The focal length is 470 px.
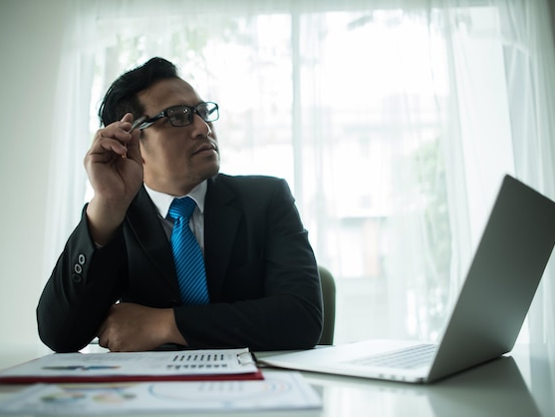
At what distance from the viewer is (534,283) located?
34.5 inches

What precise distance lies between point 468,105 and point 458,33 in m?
0.48

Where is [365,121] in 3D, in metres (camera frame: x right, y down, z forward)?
(0.57, -0.57, 3.07)

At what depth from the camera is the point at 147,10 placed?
3178 mm

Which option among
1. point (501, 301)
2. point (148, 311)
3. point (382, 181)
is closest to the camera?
point (501, 301)

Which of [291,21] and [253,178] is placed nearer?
[253,178]

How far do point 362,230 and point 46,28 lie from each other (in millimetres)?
2591

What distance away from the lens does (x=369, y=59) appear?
311cm

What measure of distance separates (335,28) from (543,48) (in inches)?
53.1

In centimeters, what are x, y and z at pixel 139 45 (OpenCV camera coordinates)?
(-91, -108, 316)

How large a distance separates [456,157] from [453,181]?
0.15 metres

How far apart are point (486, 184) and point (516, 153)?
296 mm

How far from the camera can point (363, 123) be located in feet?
10.1

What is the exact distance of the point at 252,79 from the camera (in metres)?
3.09

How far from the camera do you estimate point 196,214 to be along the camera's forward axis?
5.03ft

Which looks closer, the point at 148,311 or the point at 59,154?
the point at 148,311

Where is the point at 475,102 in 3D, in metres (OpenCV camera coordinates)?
(1.28, -0.68, 3.03)

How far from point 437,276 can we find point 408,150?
0.81 m

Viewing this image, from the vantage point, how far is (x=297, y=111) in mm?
3044

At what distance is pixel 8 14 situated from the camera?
336 centimetres

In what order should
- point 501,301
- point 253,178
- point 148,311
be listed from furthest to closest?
1. point 253,178
2. point 148,311
3. point 501,301

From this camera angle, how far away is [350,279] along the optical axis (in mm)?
2930

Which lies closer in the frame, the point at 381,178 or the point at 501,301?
the point at 501,301
